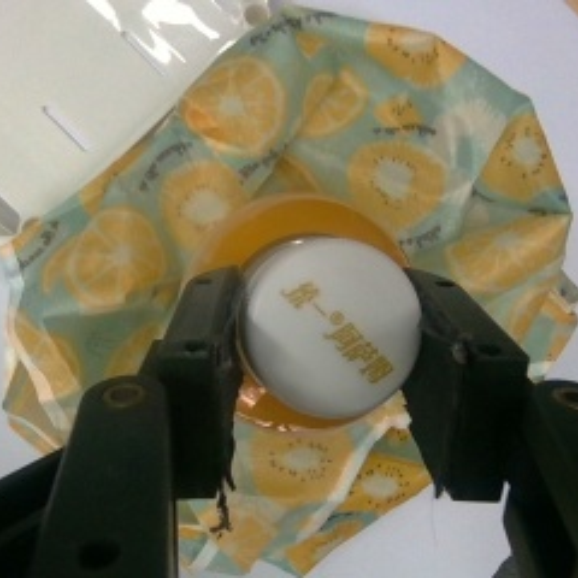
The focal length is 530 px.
What gripper opening do I need for the white cap, in millimeters? Number only.
32
For this image, determine the depth of the fruit-printed cloth bag. In millimeters, please. Number only.
267
From this vantage point, how far off is the white cap, in millimeters? Number only.
93
